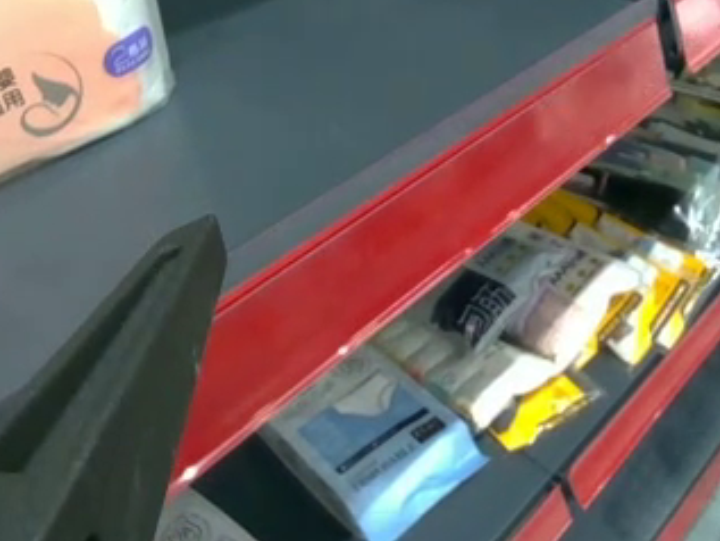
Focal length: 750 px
If you measured straight from the spot at pixel 698,478 to the spot at pixel 580,242 with a ruler, what would you get? Use meters.
The straight-line distance between the spot at pixel 698,478 and the spot at pixel 580,242 is 0.453 meters.
Order the spot at pixel 482,226 and the spot at pixel 698,478 by distance to the camera: which is closest?
In the comparison between the spot at pixel 482,226 and the spot at pixel 698,478, the closer to the camera is the spot at pixel 482,226.
Length of the straight line joining the spot at pixel 316,164 and the spot at pixel 593,48? Use meters.
The spot at pixel 593,48 lies at a distance from the spot at pixel 316,164 of about 0.141 meters.
Length of the straight line joining the spot at pixel 241,57 and the spot at pixel 482,226? Use meters.
The actual distance between the spot at pixel 241,57 and the spot at pixel 482,226 is close to 0.125 meters.
